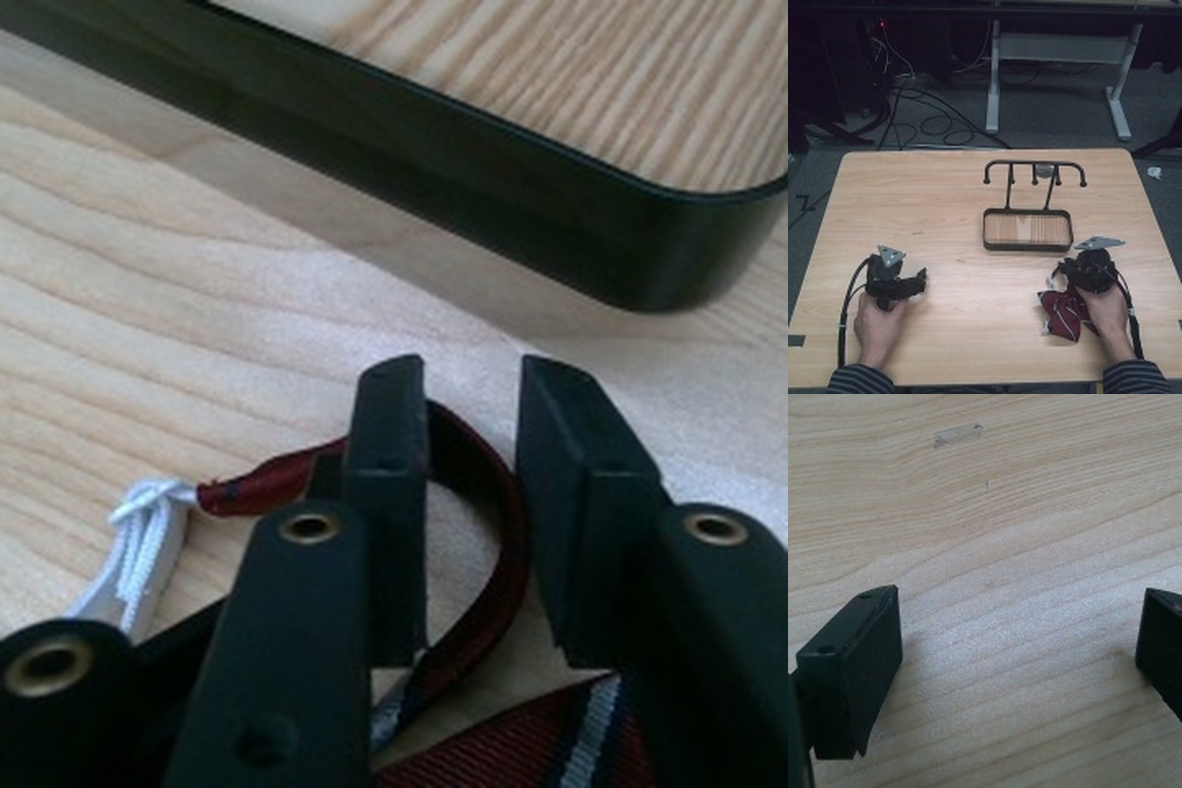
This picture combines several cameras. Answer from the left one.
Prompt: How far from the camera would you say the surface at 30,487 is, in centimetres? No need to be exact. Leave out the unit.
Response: 12

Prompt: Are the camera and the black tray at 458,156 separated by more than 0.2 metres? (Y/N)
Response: N

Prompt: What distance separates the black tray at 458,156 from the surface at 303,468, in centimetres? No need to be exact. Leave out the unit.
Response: 5

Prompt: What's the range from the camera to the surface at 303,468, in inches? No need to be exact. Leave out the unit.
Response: 4

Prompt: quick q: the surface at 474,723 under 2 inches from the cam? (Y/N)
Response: N

